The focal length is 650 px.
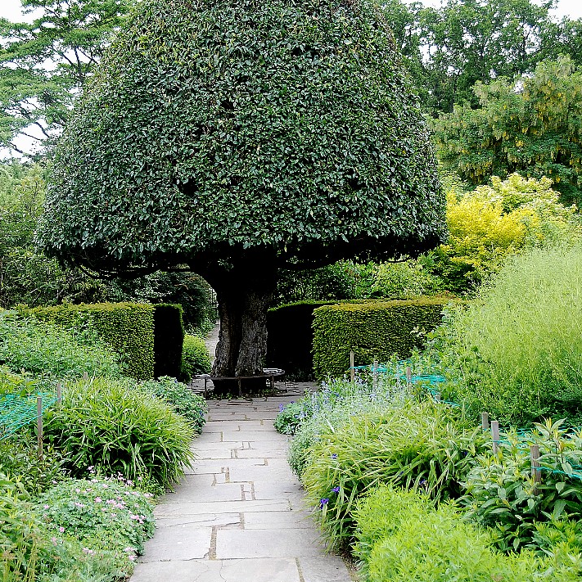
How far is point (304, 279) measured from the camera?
15757 millimetres

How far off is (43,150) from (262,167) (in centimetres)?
1610

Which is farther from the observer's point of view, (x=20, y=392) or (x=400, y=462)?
(x=20, y=392)

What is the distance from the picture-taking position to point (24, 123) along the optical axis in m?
21.8

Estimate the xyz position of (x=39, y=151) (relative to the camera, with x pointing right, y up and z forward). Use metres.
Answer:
(-8.92, 4.97, 22.83)

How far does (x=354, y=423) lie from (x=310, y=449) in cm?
58

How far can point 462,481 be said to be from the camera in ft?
12.3

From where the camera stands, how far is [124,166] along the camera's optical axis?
9.30 m

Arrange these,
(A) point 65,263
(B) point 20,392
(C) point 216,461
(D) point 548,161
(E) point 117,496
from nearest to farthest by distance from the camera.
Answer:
(E) point 117,496 < (B) point 20,392 < (C) point 216,461 < (A) point 65,263 < (D) point 548,161

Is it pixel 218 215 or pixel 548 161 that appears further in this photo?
pixel 548 161

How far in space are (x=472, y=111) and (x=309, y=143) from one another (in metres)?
14.2

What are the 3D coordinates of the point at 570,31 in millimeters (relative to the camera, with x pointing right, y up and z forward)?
(11288, 10468, 26252)

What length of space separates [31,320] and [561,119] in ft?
58.6

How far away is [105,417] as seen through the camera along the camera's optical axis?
5370 mm

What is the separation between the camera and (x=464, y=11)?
86.0ft

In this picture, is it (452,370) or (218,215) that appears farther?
(218,215)

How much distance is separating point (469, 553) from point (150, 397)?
435cm

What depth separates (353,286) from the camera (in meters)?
15.1

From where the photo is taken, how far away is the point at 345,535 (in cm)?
401

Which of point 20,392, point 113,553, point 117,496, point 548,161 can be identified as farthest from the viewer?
point 548,161

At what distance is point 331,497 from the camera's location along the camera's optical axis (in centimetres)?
427

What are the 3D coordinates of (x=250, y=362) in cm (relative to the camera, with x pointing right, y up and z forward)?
(-69, -121, 1104)

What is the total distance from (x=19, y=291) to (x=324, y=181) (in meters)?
7.32
